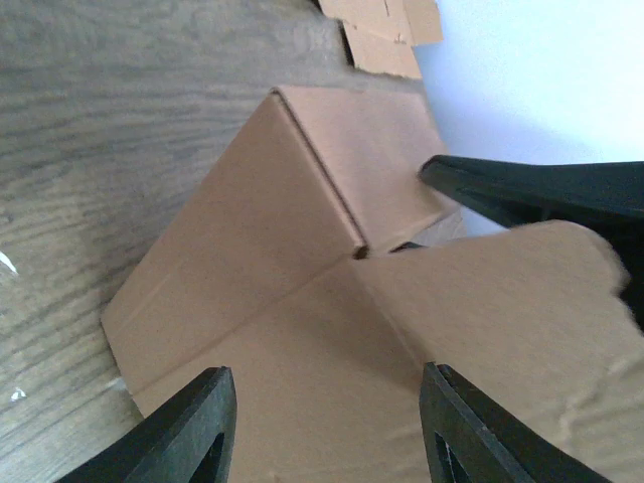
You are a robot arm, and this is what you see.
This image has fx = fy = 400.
Distance from the jaw tips to the paper box near (263, 253) along the approach axis? I need it in cm. Round it.
It's 4 cm.
Relative to my gripper, is the paper box near (263, 253) on the left or the right?
From what I can see, left.
In its own camera frame, must the tool tip rise or drop to point straight at the paper box near (263, 253)?
Go up.
